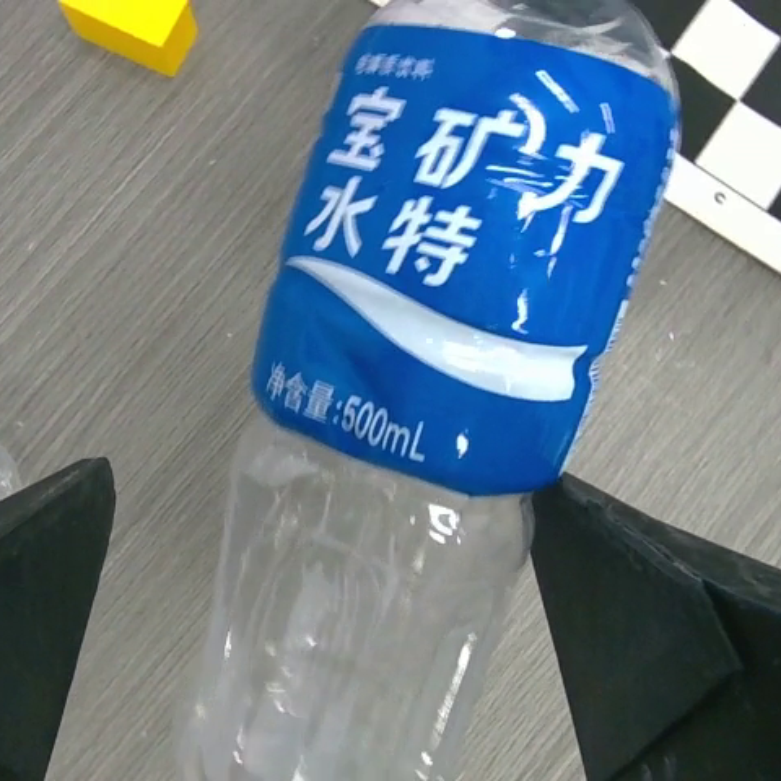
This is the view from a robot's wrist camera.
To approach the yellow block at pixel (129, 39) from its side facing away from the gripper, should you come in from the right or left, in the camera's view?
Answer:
left
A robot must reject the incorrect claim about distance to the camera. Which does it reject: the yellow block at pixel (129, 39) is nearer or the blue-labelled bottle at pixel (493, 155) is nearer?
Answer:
the yellow block is nearer
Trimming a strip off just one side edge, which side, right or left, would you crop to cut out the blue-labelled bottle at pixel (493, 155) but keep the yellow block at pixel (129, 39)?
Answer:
right
